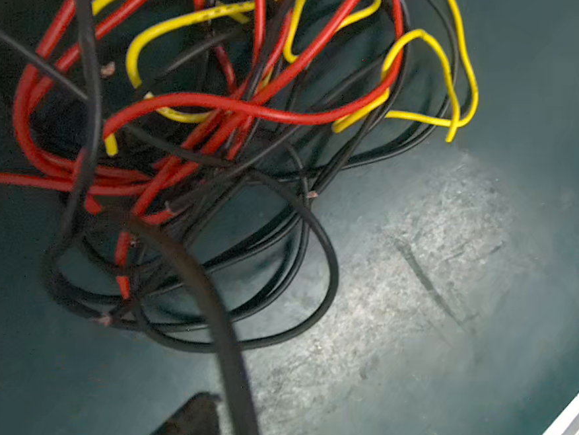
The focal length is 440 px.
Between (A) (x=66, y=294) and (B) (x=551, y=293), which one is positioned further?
(B) (x=551, y=293)

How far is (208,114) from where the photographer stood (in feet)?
0.56

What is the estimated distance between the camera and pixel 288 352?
201 mm

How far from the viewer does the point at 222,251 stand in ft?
0.63

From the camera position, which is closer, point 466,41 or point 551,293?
point 466,41

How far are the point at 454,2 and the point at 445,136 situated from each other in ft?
0.19

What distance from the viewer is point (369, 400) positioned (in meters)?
0.21

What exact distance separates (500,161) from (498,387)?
109mm

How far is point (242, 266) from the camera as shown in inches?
7.63

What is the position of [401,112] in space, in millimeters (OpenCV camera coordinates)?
(47, -42, 181)

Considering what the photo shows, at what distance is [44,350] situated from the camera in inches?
7.50

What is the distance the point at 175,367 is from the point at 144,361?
0.01m

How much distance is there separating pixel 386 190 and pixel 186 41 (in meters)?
0.10

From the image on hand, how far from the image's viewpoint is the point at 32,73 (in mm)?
150

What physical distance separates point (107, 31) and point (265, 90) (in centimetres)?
7.0

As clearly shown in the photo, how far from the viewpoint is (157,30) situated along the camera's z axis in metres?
0.16

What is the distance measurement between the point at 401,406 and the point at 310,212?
0.329 ft

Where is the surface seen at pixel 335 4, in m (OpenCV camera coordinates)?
(0.019, -0.084, 0.182)

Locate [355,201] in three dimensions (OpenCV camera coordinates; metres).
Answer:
(0.030, -0.007, 0.194)

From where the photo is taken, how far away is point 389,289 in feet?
0.66

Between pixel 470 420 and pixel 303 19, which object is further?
pixel 470 420
